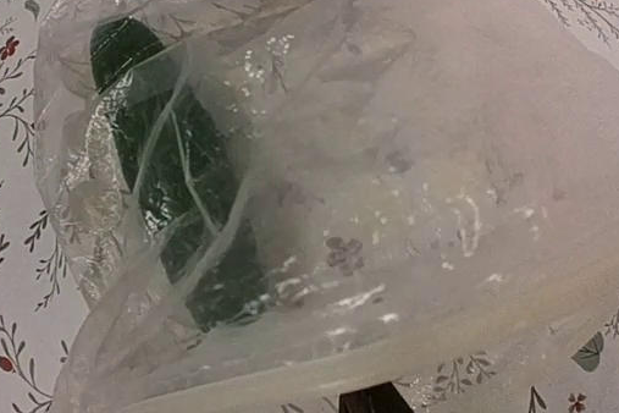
Q: Where in the image do you see the thick zip strip, and how far from the camera (in meters)?
A: [363, 364], 0.077 meters
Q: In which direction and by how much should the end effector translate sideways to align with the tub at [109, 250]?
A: I can't spot any tub.
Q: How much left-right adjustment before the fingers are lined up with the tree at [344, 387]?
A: I can't spot any tree.
